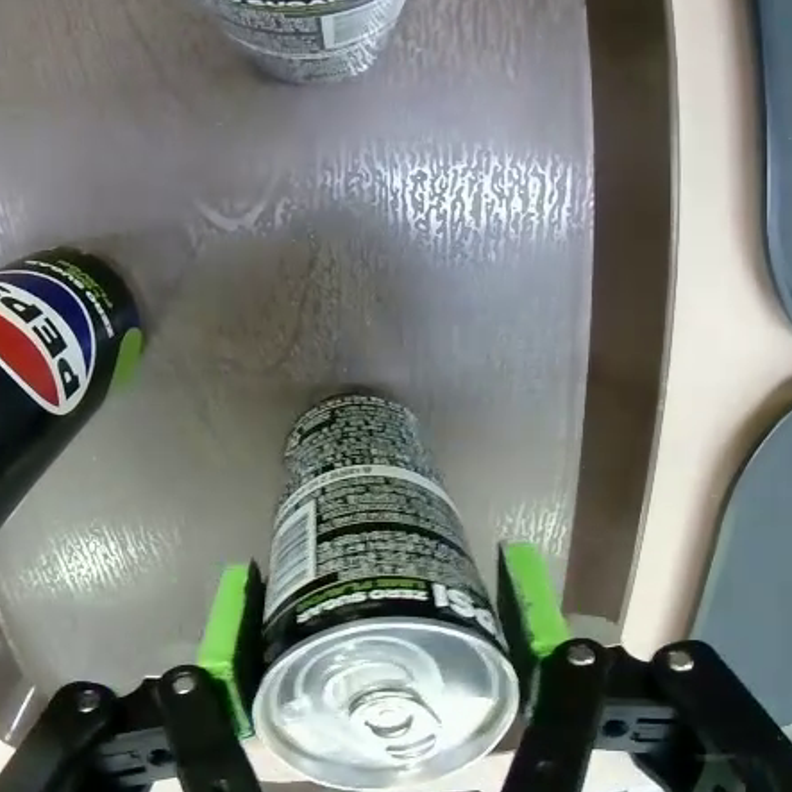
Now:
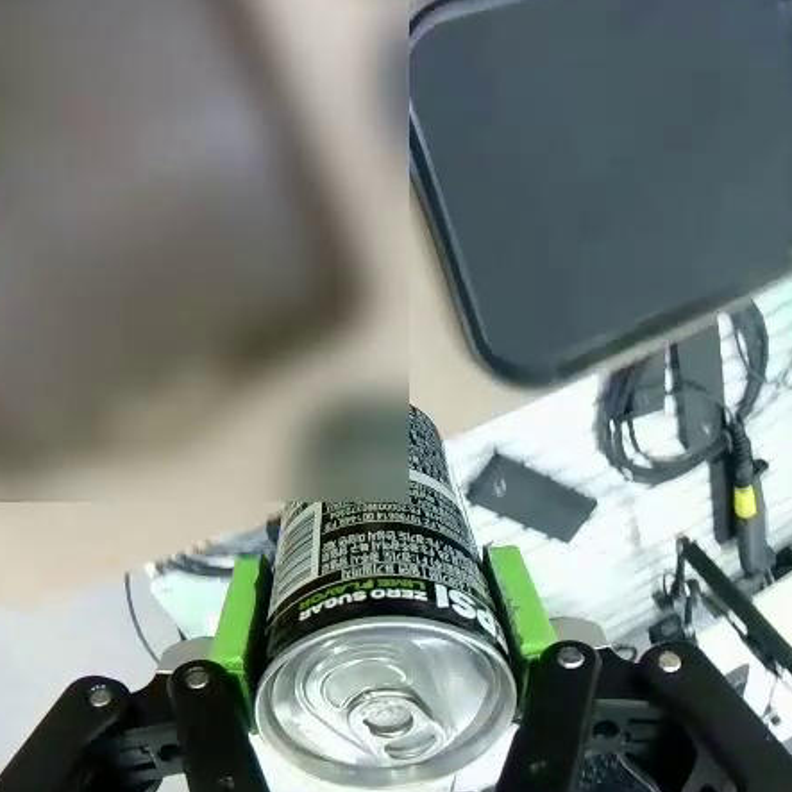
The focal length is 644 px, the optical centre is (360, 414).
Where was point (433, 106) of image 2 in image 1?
[755, 508]
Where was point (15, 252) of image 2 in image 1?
[142, 516]
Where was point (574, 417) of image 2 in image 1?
hidden
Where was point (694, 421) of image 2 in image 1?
hidden
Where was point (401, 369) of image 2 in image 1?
hidden
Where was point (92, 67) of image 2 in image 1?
[369, 302]
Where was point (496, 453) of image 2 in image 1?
hidden
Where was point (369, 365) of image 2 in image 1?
hidden
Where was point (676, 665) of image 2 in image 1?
on the gripper
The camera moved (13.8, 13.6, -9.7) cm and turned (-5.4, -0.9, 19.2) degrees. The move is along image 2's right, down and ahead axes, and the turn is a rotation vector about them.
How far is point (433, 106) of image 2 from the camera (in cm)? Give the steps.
In image 1: (755, 508)
Lens distortion: too large to triangulate
Depth by eye ≈ 34.3 cm
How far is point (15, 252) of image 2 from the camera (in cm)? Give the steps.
In image 1: (142, 516)
Lens distortion: too large to triangulate
Depth by eye ≈ 33.5 cm
